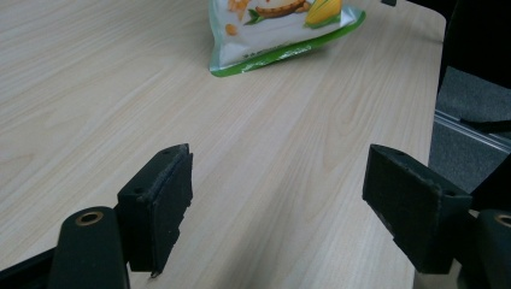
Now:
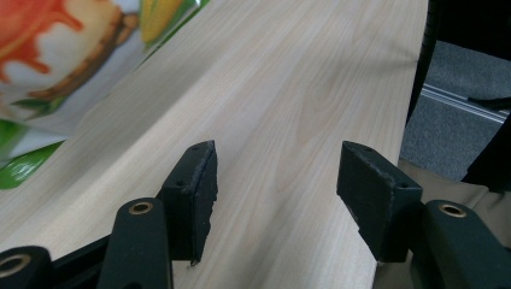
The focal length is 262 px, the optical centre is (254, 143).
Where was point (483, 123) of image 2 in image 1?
[474, 145]
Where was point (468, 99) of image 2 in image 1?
[460, 120]
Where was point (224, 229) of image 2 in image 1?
[251, 261]
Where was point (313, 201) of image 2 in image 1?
[343, 234]
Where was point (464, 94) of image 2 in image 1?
[456, 115]
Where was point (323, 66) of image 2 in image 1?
[346, 87]
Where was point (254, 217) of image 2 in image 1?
[283, 249]
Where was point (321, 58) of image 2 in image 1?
[343, 78]
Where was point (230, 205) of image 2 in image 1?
[257, 234]
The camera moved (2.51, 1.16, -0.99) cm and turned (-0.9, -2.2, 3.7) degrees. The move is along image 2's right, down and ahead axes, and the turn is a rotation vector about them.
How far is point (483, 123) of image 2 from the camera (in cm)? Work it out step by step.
Same point in image 1: (474, 145)
Lens distortion: small
Without the rotation = (474, 145) rotated by (0.9, 2.2, -3.7) degrees = (491, 126)
Shift in x = 491 - 483 = 8 px, too small to triangulate
Estimated depth: about 113.4 cm
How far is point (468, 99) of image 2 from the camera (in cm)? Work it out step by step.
Same point in image 1: (460, 120)
Lens distortion: small
Without the rotation = (460, 120) rotated by (0.9, 2.2, -3.7) degrees = (475, 101)
Shift in x = 475 - 468 = 7 px, too small to triangulate
Estimated depth: about 122.2 cm
